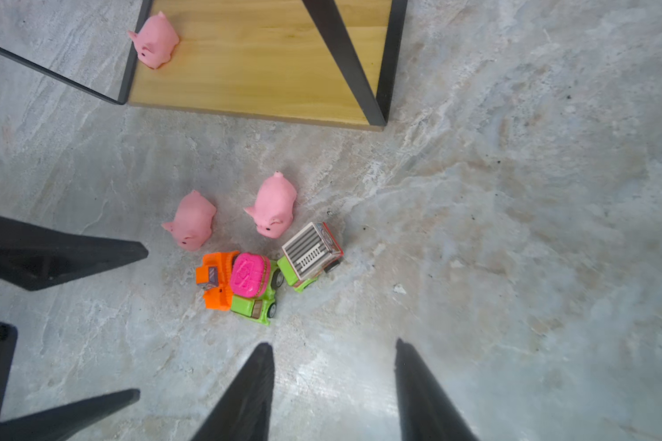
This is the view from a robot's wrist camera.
The span of the pale pink plastic pig seen at [157, 39] from edge to edge is 0.041 m.
Between the pale pink plastic pig seen at [157, 39] and the orange car, the nearer to the camera turns out to be the orange car.
